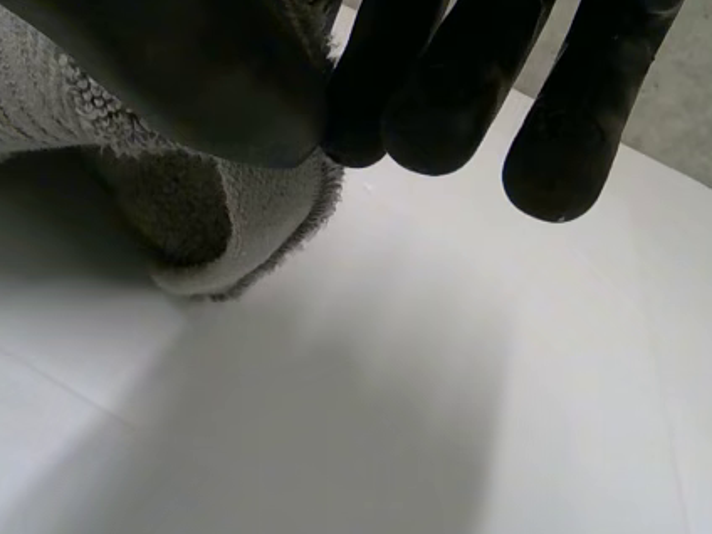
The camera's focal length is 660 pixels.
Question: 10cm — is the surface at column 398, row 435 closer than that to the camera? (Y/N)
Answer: N.

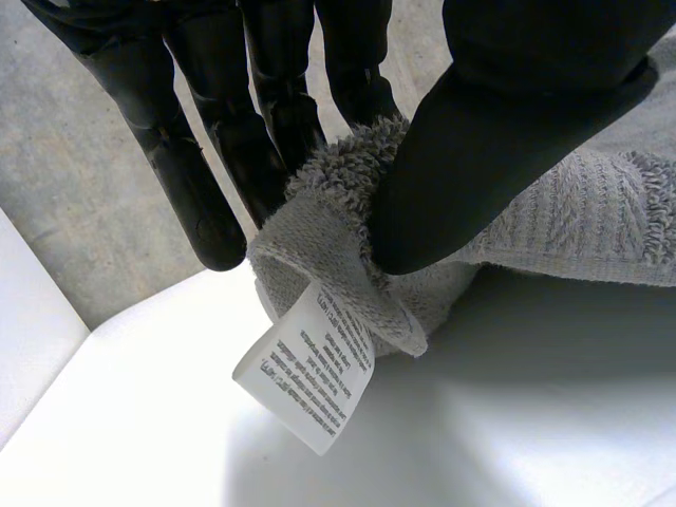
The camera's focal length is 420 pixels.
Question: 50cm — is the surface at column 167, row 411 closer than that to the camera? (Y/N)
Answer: Y.

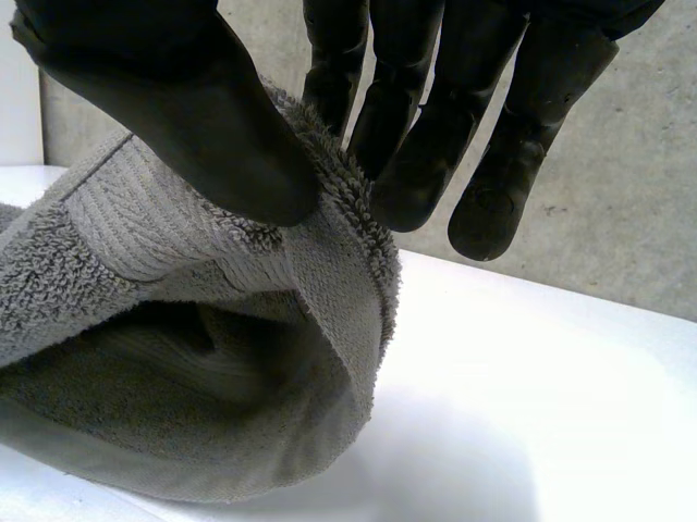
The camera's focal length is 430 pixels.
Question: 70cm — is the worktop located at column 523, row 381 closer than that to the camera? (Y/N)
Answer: Y.

